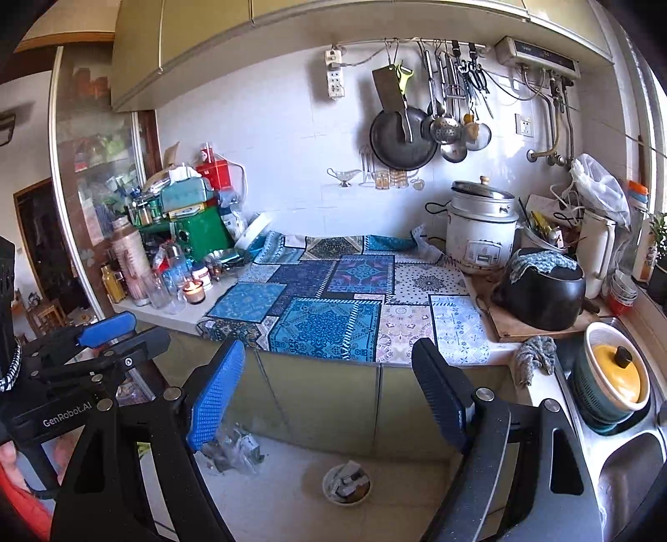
> closer to camera: point (x=180, y=403) or point (x=367, y=241)?
Point (x=180, y=403).
> Which is nearer to us in this shot, the small white bin seen at (x=347, y=484) or point (x=241, y=464)?
The small white bin seen at (x=347, y=484).
> I want to know how far the rice cooker seen at (x=482, y=225) is from the camera. A rough figure will do.
63 centimetres.
> Range to point (x=460, y=316)? A rough figure will do.
57 centimetres.
> What's the depth of point (x=274, y=241) in this frame? A rough figure will do.
105 centimetres.
> is point (x=403, y=130) further away than 200 centimetres from cam
Write 1 for yes and 0 for no.
0
> Point (x=322, y=207) — depth? A rough figure will do.
101 centimetres.
